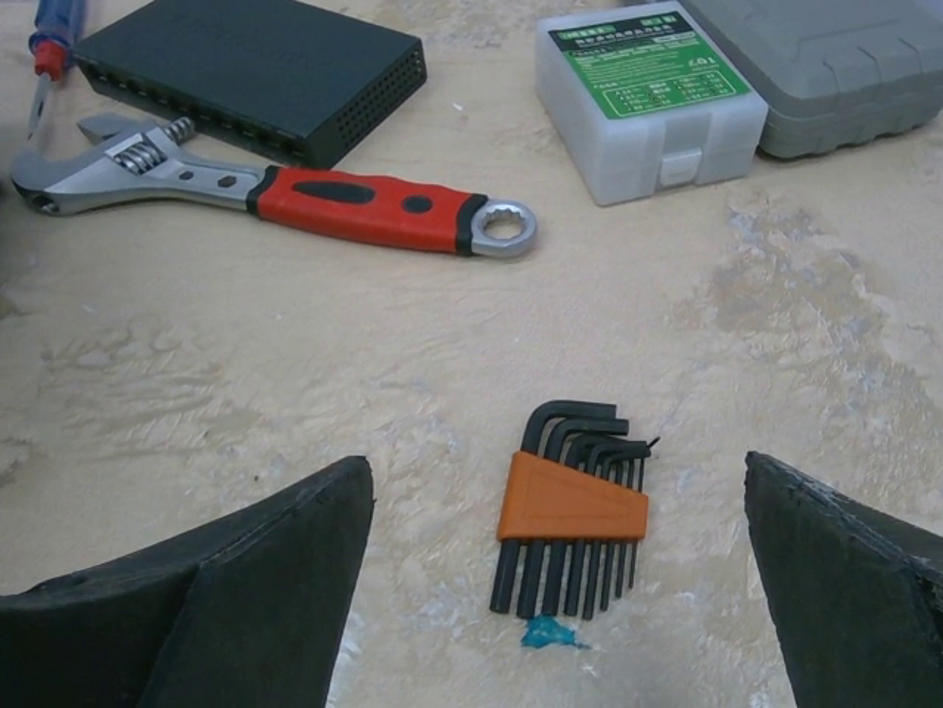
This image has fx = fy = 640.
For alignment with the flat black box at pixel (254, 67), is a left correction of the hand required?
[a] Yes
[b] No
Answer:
a
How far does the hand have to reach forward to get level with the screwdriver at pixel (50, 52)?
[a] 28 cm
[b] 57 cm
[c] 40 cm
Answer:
a
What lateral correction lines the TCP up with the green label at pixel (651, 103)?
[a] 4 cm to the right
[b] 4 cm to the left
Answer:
a
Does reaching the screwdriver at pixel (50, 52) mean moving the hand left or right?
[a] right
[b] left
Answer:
b
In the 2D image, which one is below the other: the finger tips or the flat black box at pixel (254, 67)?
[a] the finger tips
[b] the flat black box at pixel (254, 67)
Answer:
a
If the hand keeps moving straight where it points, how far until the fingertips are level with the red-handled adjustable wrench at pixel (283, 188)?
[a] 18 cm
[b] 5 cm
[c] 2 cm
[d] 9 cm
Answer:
a
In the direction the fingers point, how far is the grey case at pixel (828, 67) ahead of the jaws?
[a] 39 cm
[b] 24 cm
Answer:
b
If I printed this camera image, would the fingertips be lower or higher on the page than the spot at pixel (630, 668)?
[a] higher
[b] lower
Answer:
a
